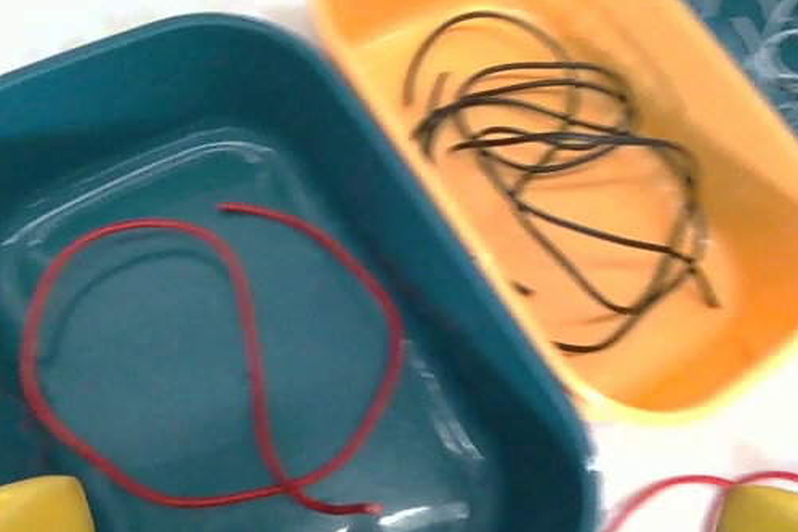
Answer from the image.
Would moving right or moving left take the gripper toward the teal plastic tray at (175, 117)?
Left
If the gripper travels 0.4 m the way it's pointing, do its fingertips stop short of the point level with the teal plastic tray at (175, 117)? Reply YES or NO.
NO
